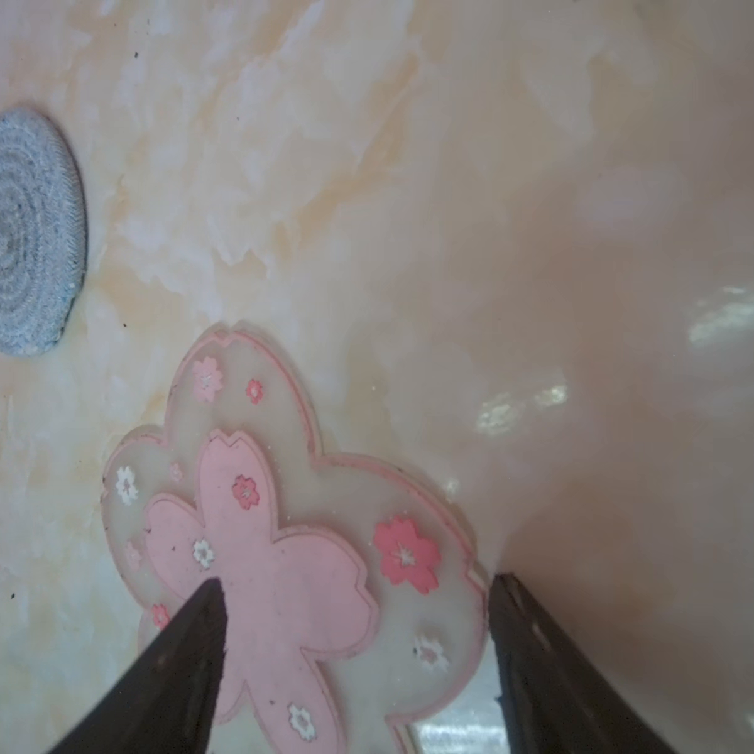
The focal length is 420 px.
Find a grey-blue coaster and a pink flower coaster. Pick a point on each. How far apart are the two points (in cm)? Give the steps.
Grey-blue coaster: pixel (22, 202), depth ~ 18.7 cm
Pink flower coaster: pixel (336, 551), depth ~ 12.0 cm
Difference in the image plane ~ 18.5 cm
Depth difference = 18.7 - 12.0 = 6.7 cm
Distance = sqrt(difference in the image plane**2 + depth difference**2) = sqrt(18.5**2 + 6.7**2) = 19.7 cm
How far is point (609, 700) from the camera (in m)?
0.062
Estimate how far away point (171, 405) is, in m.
0.153
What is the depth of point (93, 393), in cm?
17.9
